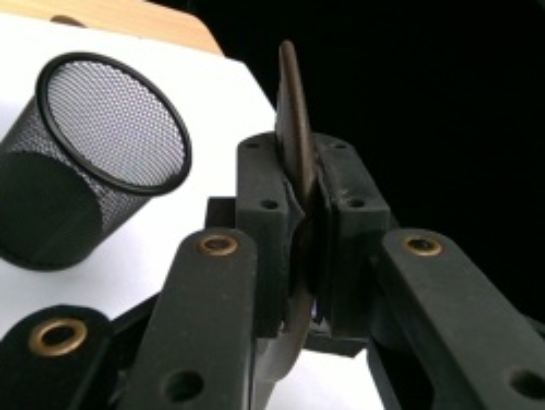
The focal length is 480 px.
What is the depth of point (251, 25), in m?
1.448
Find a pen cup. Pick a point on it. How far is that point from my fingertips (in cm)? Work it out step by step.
Where the fingertips would meet: pixel (301, 183), depth ~ 11.2 cm
Pen cup: pixel (46, 206), depth ~ 23.8 cm
Forward = object depth - fingertip depth = 23.8 - 11.2 = 12.6 cm
Right of the fingertips ~ -11.7 cm
Down from the fingertips ~ 1.4 cm
Total distance = sqrt(forward**2 + right**2 + down**2) = sqrt(12.6**2 + (-11.7)**2 + 1.4**2) = 17.3 cm
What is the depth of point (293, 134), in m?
0.104
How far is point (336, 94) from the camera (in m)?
1.317
